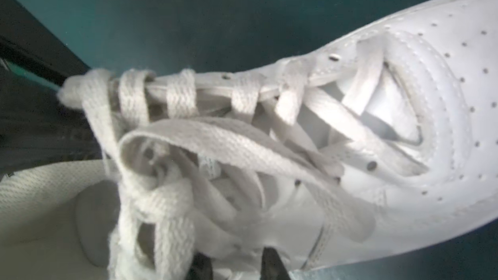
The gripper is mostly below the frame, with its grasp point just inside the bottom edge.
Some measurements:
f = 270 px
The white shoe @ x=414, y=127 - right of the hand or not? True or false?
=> true
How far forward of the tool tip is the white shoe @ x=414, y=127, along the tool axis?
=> I'd say 0.025 m.
